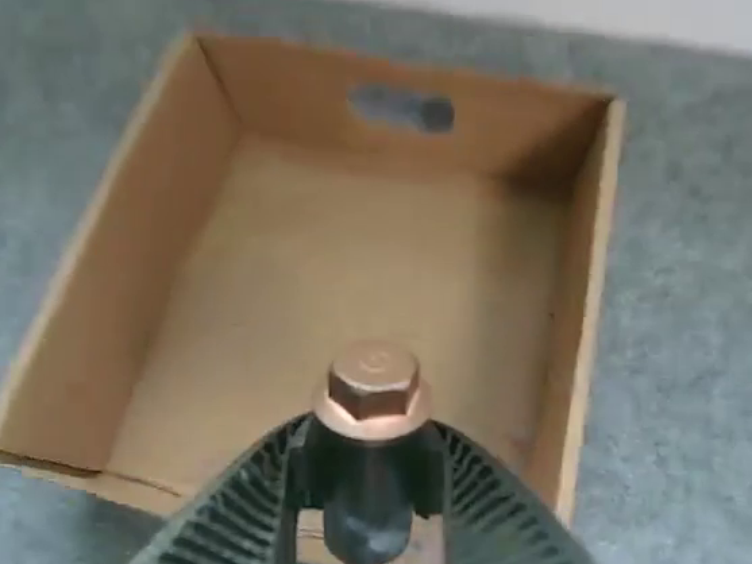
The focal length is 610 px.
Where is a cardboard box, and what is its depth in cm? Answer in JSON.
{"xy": [301, 201], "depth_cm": 30.8}
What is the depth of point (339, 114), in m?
0.29
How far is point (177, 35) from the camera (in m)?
0.35
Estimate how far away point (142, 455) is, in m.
0.27
